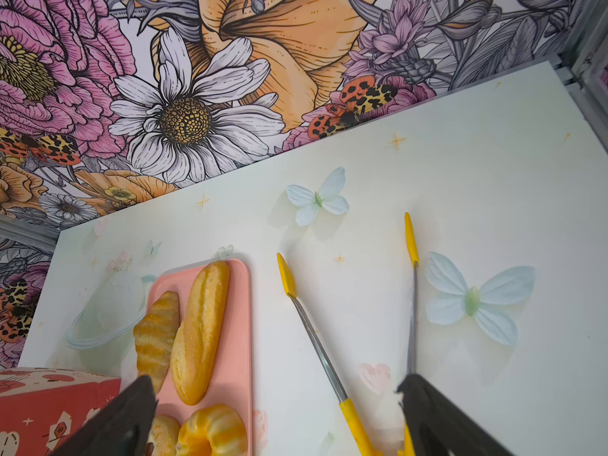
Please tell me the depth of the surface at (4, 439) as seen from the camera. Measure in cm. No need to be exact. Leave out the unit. 24
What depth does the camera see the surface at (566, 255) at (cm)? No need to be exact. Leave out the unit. 30
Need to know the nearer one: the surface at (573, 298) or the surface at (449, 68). surface at (573, 298)
